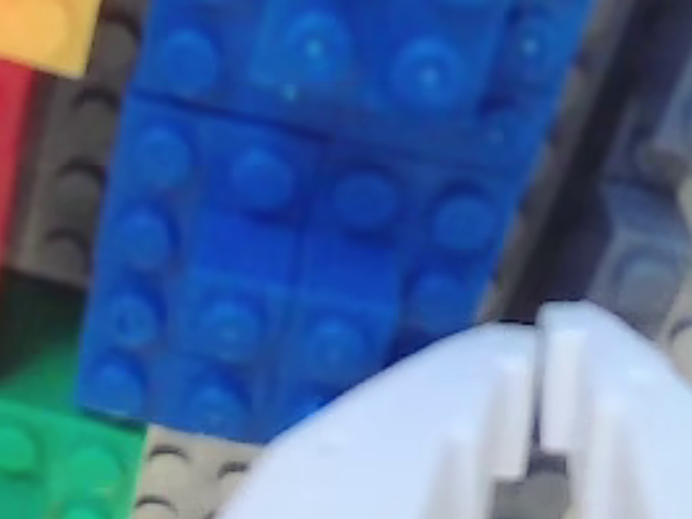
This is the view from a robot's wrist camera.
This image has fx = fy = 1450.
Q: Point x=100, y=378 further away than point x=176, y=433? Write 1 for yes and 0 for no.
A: 0
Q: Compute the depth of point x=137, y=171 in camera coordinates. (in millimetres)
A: 109
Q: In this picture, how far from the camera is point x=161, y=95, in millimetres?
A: 108
